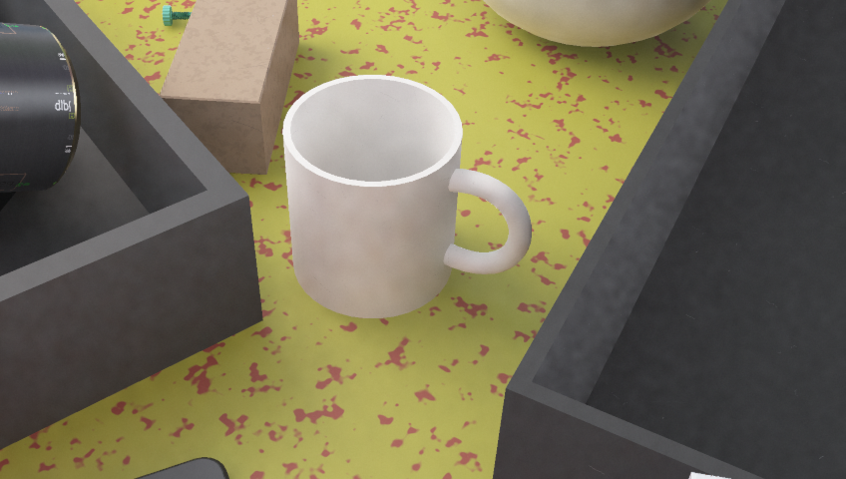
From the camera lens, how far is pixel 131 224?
39.4 cm

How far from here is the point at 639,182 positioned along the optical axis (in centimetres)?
35.2

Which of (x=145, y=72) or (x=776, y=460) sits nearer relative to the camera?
(x=776, y=460)

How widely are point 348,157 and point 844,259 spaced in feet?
0.797

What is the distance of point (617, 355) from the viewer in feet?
1.470

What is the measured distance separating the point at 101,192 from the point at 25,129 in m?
0.089

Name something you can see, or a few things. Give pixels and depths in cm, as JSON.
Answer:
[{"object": "box", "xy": [234, 78], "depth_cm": 51.0}]

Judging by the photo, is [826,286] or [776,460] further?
[826,286]

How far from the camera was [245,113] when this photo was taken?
502 millimetres

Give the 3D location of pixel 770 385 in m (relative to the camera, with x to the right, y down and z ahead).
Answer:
(0.148, 0.062, 0.439)

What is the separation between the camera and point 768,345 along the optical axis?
455 mm

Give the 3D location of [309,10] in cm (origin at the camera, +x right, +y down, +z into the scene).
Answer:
(-7.1, -14.3, 64.3)

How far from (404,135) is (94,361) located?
0.170 m

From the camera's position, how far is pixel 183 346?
1.435ft

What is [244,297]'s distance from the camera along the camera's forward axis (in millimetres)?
443

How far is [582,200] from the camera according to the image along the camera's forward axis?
1.721 ft

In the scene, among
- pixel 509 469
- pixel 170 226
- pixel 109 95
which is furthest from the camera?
pixel 109 95

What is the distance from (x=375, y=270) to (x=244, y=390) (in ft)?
0.244
